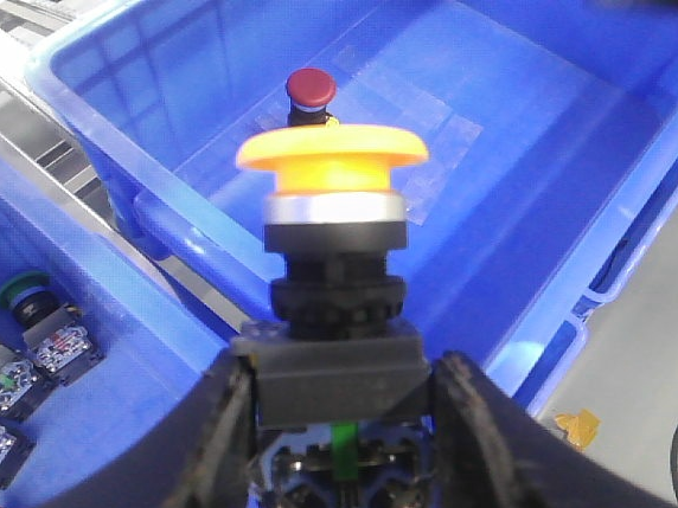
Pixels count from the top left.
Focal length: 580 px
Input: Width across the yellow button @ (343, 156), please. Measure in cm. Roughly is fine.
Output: About 1 cm across.
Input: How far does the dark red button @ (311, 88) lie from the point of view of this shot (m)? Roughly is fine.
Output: About 0.45 m from the camera.
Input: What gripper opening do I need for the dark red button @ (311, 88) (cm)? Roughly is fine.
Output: Just about 4 cm.
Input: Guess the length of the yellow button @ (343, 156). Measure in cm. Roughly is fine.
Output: Estimated 4 cm.
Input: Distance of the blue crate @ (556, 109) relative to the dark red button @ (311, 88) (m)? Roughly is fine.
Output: The distance is about 0.25 m.
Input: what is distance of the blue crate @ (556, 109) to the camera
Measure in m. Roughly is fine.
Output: Roughly 0.55 m from the viewpoint.
